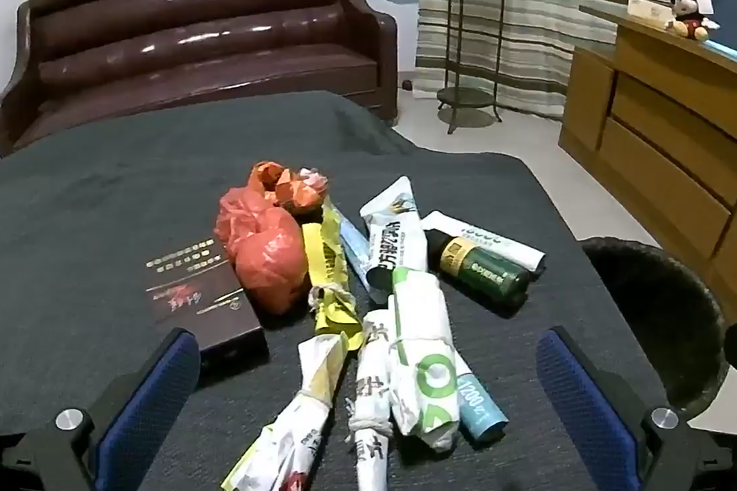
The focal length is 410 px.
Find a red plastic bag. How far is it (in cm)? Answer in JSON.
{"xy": [259, 234], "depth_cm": 19.8}
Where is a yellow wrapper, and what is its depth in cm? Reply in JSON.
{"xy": [336, 309], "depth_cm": 18.1}
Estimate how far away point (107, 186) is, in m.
0.330
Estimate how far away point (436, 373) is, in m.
0.136
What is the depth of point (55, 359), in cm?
17.2
